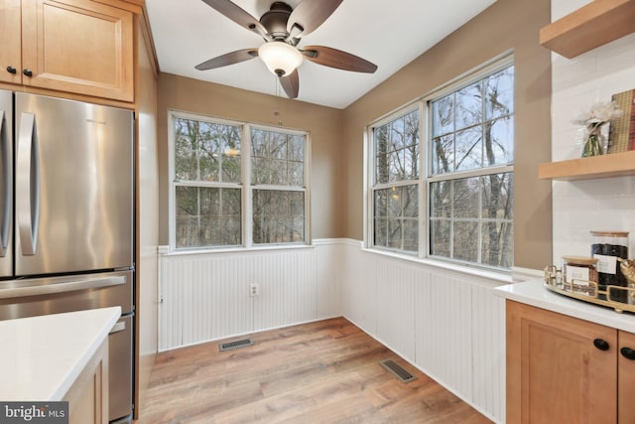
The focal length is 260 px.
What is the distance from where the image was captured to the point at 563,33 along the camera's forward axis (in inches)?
46.3

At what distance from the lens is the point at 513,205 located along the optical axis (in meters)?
1.64

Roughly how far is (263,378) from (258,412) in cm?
35

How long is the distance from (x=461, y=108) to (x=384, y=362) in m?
2.24

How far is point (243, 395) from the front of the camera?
1932mm

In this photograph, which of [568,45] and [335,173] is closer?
[568,45]

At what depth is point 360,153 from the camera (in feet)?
10.2

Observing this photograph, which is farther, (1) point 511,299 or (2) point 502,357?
(2) point 502,357

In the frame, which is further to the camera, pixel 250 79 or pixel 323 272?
pixel 323 272

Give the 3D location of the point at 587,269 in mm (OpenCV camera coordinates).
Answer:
(1112, 237, 1076)

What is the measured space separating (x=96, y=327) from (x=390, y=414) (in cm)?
180

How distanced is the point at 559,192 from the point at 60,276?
2.72 m

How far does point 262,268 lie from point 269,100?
1.92 metres

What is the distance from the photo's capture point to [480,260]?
189cm

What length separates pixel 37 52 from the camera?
4.61ft

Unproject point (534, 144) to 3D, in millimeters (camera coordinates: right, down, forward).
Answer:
(1246, -388, 1504)

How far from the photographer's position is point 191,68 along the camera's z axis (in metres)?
2.48

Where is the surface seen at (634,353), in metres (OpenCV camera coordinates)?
(1.01, 0.45, 0.83)

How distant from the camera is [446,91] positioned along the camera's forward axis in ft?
6.97

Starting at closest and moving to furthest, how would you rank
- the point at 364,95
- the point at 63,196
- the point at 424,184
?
the point at 63,196 → the point at 424,184 → the point at 364,95

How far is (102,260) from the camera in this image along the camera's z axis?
154 centimetres

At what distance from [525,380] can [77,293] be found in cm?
227

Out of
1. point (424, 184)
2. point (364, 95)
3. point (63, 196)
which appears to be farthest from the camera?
point (364, 95)
